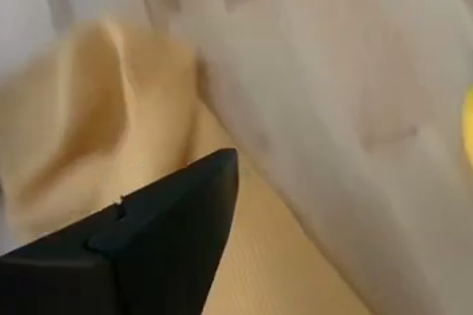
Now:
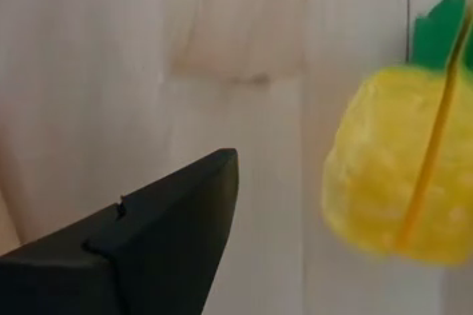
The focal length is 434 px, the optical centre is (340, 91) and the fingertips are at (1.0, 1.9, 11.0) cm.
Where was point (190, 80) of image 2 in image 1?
[378, 149]
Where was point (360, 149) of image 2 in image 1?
out of view
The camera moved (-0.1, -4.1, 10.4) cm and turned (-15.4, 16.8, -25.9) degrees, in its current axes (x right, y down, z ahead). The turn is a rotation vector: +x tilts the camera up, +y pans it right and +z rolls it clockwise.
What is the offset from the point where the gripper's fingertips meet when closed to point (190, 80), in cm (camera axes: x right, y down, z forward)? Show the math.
Same point in image 1: (378, 149)
Lens distortion: small
Corrected for the turn = (378, 149) rotated by (15.4, -16.8, 25.9) degrees = (250, 17)
Shift in y = 17 - 80 = -63 px
Pixels from centre = 17 - 91 = -74 px
Depth = (focal length * move down - pixels from centre * move ahead) / shift = (434 * (-4.1) - (-74) * 10.4) / (-63) = (-1779.4 - (-769.6)) / (-63) = -1009.8 / (-63) = 16.0 cm
Right of the camera = (x - centre x) * depth / focal length = (190 - 340) * 16.0 / 434 = -5.5 cm
Down from the camera = (y - centre y) * depth / focal length = (80 - 91) * 16.0 / 434 = -0.4 cm
Offset = (right, down, depth) - fingertips = (-5.5, -0.4, 16.0) - (1.0, 1.9, 11.0) = (-6.5, -2.3, 5.0) cm
If I closed now, would that point be between the fingertips? no
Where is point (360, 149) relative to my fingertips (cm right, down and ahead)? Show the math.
Same point in image 1: out of view, so can't triangulate
Depth by eye: about 10.4 cm
Right of the camera = (x - centre x) * depth / focal length = (360 - 340) * 10.4 / 434 = 0.5 cm
Down from the camera = (y - centre y) * depth / focal length = (149 - 91) * 10.4 / 434 = 1.4 cm
Offset = (right, down, depth) - fingertips = (0.5, 1.4, 10.4) - (1.0, 1.9, 11.0) = (-0.5, -0.5, -0.6) cm
If I closed now, would that point be between the fingertips? yes
